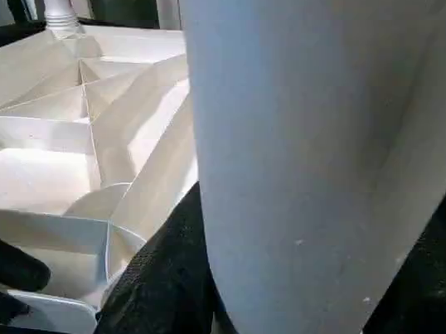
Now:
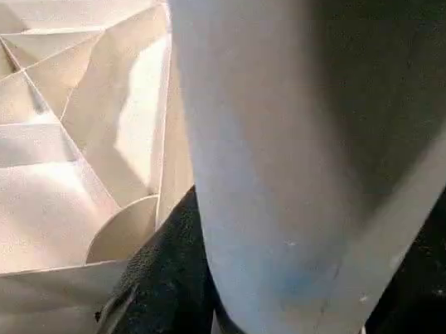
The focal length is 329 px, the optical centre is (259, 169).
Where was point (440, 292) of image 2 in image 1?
on the gripper
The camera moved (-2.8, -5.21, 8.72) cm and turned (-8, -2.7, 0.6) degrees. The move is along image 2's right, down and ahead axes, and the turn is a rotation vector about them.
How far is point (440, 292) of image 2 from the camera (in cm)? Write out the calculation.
Match in image 1: it moves with the camera, so can't triangulate
Depth ≈ 6.3 cm
